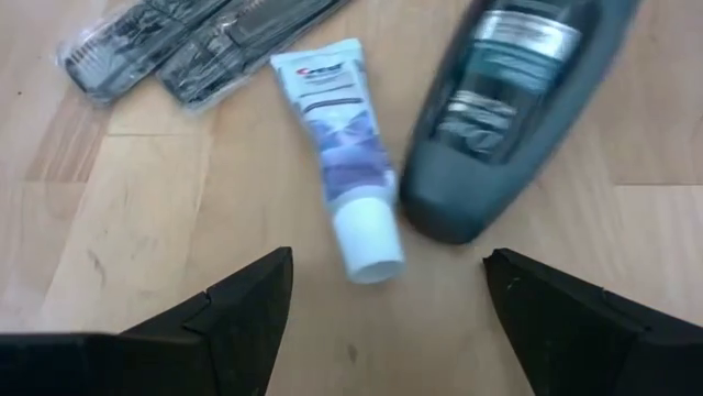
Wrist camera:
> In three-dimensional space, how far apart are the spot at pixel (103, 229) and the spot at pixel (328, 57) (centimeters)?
9.9 centimeters
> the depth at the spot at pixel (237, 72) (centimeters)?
13.8 centimeters
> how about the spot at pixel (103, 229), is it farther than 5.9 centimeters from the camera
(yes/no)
yes
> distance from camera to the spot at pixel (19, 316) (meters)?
0.116 meters
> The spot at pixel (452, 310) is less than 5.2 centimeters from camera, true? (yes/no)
no
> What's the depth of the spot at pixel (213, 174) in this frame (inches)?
4.9 inches
